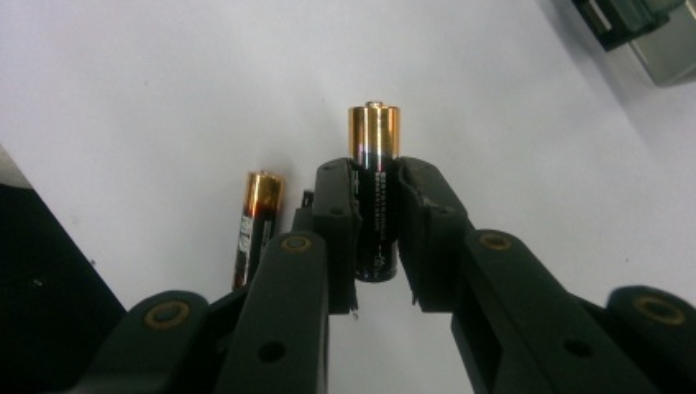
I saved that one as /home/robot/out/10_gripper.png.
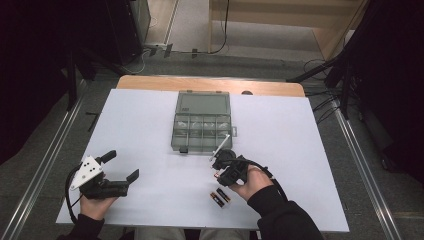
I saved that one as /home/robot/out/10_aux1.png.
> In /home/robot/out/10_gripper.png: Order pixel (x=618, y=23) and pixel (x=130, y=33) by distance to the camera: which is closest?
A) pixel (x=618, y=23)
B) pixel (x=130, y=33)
A
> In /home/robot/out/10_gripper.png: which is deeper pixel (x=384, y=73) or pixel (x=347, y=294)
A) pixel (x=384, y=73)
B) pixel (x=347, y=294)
A
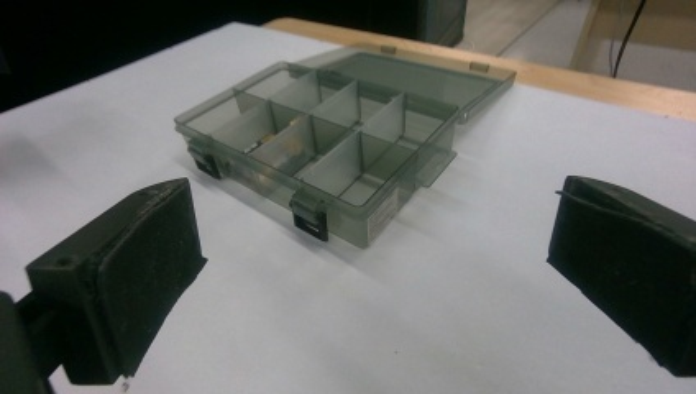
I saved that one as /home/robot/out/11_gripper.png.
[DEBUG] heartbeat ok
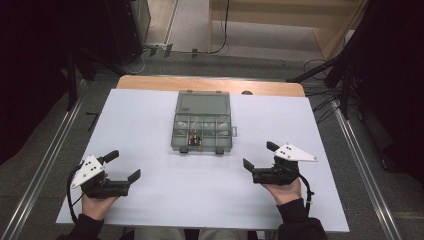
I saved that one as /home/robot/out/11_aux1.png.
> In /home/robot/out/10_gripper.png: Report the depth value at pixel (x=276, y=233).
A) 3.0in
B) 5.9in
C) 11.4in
B
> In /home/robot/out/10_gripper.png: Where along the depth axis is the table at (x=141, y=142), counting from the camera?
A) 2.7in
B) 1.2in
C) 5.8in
C
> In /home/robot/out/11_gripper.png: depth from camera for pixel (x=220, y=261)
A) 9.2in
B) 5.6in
A
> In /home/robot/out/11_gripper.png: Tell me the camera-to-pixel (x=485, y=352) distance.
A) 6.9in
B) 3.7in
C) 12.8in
A
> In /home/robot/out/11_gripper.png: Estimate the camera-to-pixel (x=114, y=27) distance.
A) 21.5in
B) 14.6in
A
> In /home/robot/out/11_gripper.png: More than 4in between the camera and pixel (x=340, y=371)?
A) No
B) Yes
B
